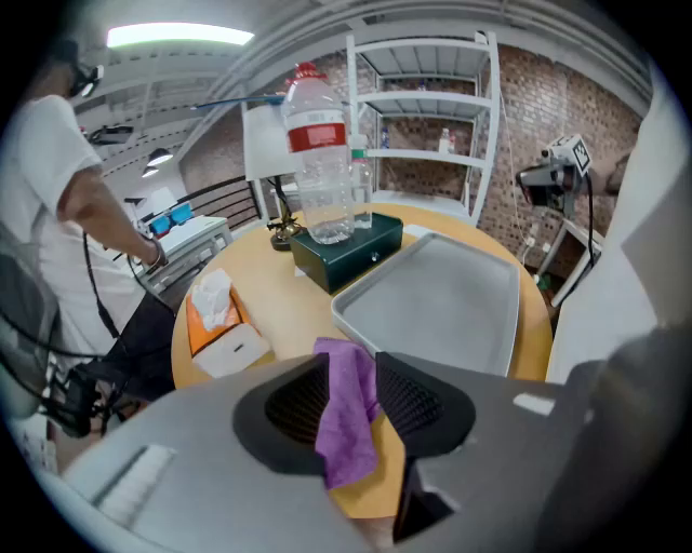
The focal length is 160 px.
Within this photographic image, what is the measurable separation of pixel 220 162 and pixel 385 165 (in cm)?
340.4

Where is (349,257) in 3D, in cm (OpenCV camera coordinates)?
(0.1, -3.1, 30.8)

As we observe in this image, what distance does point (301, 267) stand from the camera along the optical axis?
37.8cm

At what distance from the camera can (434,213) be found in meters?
0.68

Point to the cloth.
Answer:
[349,416]

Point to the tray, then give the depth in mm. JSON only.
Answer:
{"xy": [455, 307], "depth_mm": 254}

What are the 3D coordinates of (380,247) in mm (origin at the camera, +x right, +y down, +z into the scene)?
(70, -59, 362)

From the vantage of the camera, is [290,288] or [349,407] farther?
[290,288]

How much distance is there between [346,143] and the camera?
0.23 m

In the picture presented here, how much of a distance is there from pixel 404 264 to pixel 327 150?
275mm

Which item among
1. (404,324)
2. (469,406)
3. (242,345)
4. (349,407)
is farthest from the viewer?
(404,324)

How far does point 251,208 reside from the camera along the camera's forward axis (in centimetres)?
278.8

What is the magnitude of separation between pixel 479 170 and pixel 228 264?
2000 millimetres

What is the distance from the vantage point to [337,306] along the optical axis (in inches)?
10.17

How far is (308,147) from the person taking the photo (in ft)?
0.70

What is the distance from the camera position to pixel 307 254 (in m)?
0.33

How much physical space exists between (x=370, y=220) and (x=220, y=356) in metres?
0.39

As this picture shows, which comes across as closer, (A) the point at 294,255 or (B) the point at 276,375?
(B) the point at 276,375

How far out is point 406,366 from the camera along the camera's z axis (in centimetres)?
8.1
